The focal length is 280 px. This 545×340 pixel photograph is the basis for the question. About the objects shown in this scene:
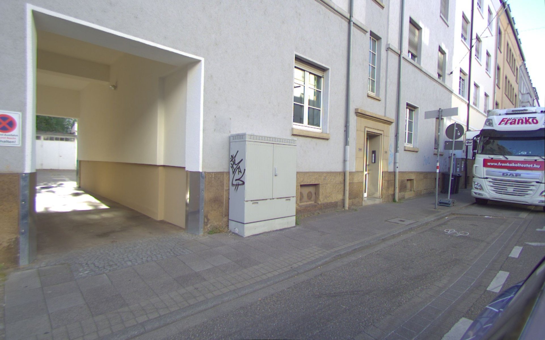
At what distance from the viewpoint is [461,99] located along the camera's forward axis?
1682 centimetres

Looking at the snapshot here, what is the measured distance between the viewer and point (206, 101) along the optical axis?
511 centimetres

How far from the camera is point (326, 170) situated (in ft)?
25.2

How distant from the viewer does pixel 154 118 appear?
629 cm

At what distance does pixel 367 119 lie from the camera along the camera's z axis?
9.17 meters

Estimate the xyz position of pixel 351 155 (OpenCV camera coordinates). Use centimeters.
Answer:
(252, -35, 860)

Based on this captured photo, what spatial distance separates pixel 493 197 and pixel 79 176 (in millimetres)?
16917

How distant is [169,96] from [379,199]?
7.61 m

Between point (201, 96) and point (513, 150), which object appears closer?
point (201, 96)

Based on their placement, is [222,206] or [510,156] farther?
[510,156]

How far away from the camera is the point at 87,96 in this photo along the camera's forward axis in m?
11.2

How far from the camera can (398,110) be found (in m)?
10.8

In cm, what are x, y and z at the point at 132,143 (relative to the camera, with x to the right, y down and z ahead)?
(-360, -60, 743)

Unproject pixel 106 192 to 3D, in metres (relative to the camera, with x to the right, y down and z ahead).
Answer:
(-5.48, 0.83, 9.52)

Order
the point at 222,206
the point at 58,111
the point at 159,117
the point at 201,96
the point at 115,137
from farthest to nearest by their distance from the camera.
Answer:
the point at 58,111, the point at 115,137, the point at 159,117, the point at 222,206, the point at 201,96

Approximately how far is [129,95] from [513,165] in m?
12.8

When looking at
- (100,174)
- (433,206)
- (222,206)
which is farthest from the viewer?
(100,174)

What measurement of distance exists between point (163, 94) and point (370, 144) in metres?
7.33

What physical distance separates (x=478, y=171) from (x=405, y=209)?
467 cm

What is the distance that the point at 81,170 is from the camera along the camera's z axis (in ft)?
41.1

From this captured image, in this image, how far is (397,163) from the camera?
10.7 m

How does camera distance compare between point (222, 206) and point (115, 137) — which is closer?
point (222, 206)

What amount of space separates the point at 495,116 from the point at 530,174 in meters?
2.32
